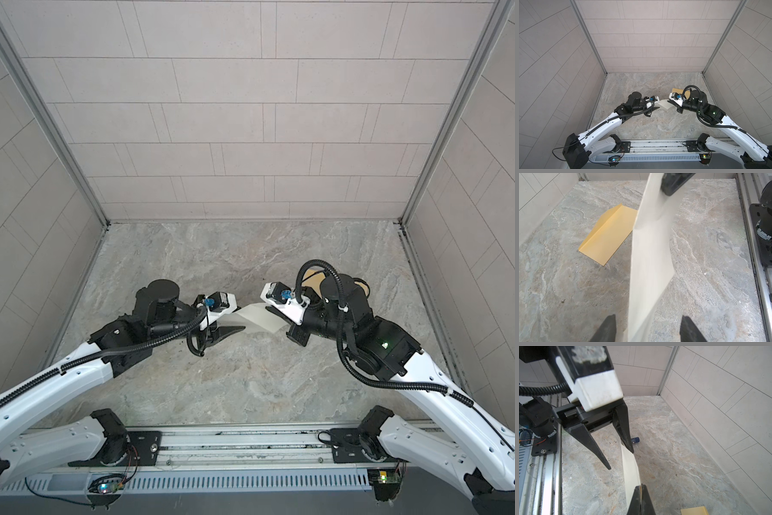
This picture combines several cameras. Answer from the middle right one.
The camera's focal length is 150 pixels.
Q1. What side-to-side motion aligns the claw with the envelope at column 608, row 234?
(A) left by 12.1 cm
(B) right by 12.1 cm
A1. A

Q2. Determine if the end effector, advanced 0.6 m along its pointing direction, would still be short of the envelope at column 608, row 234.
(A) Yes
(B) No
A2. B

